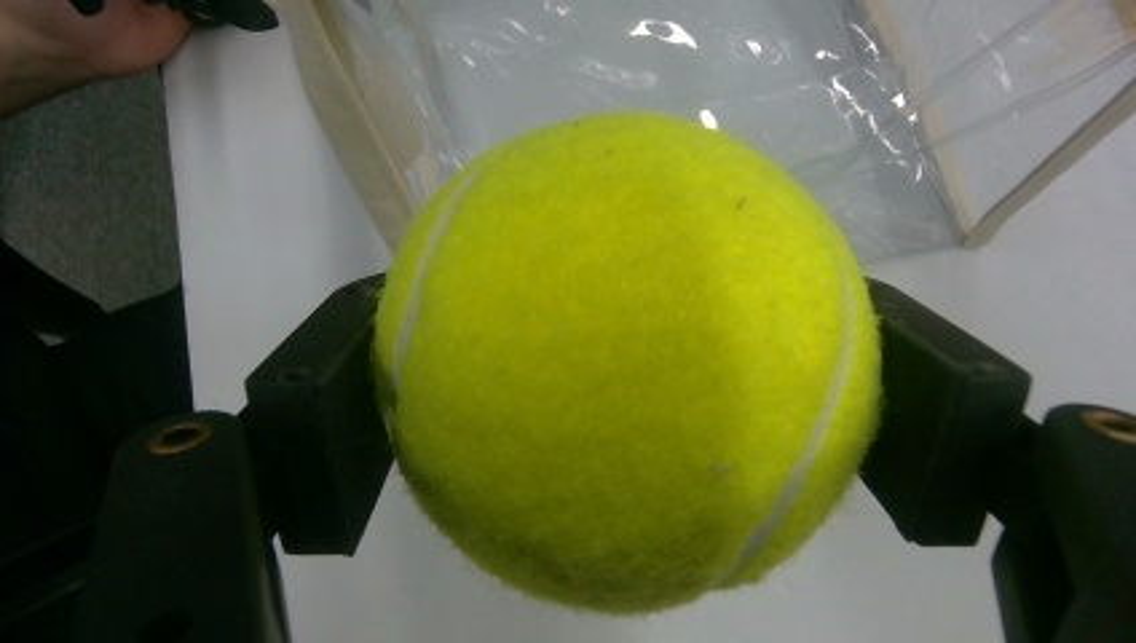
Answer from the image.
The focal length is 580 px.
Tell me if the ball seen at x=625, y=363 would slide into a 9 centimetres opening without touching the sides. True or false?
true

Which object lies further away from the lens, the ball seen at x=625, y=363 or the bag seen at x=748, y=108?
bag

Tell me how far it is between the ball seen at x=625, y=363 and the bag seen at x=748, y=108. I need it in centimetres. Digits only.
27.2

